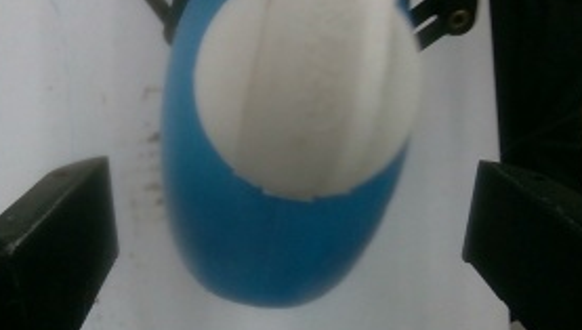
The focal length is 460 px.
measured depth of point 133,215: 31.6 centimeters
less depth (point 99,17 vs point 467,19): point 467,19
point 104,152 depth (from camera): 31.4 centimeters
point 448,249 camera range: 33.6 centimeters
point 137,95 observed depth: 31.5 centimeters
